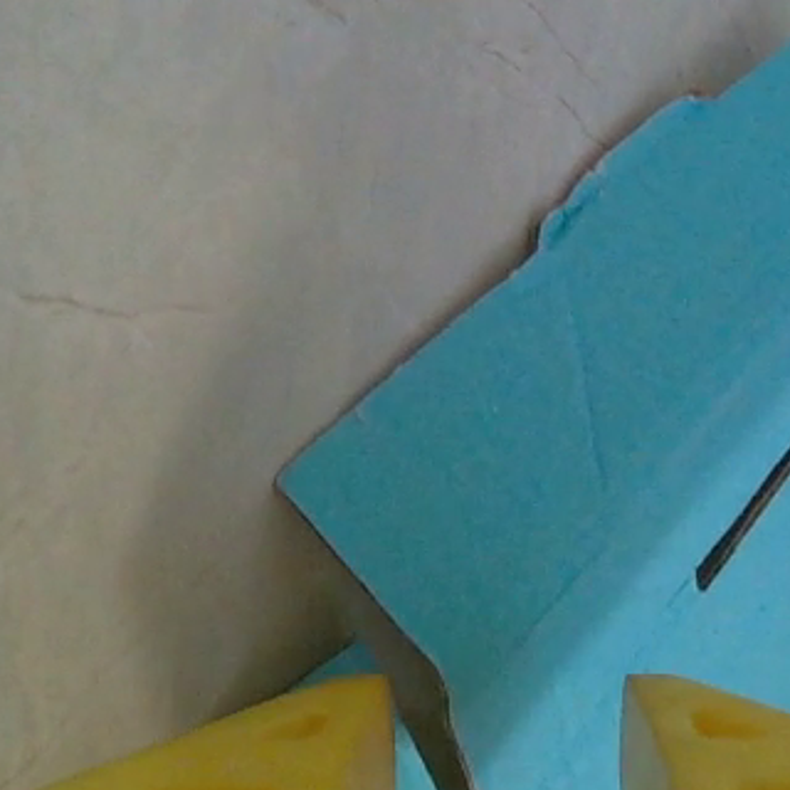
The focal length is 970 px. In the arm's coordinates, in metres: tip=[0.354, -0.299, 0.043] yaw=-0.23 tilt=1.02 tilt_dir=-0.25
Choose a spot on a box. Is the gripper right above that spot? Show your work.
Box: pixel (712, 334)
Spot straight below the gripper: (465, 708)
Gap right in the image ≈ 0.055 m
Gap up in the image ≈ 0.018 m
Image right, in the arm's axes = (cos(yaw), sin(yaw)) = (cos(-0.23), sin(-0.23)) = (0.974, -0.228)
Image up, in the arm's axes = (-sin(yaw), cos(yaw)) = (0.228, 0.974)
Move = gap right × image right + gap up × image up = 0.055 × (0.974, -0.228) + 0.018 × (0.228, 0.974) = (0.058, 0.005) m
Target = tip + move = (0.354, -0.299) + (0.058, 0.005) = (0.412, -0.294) m
Distance to move = √(0.058² + 0.005²) = 0.058 m
Lined up (within 0.02 m)? 0.058 ≥ 0.02, so no
